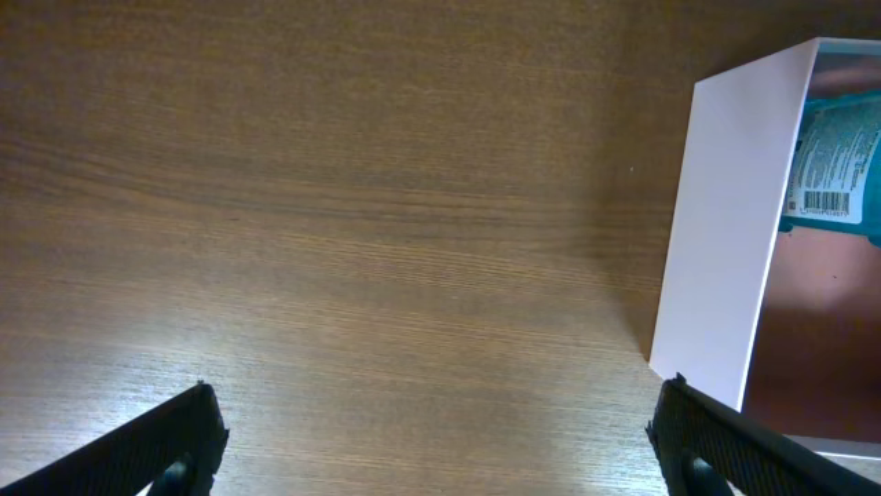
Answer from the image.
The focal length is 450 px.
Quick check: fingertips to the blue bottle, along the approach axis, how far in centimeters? 12.7
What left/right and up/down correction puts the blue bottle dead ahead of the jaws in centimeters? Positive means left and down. [-18.3, -0.7]
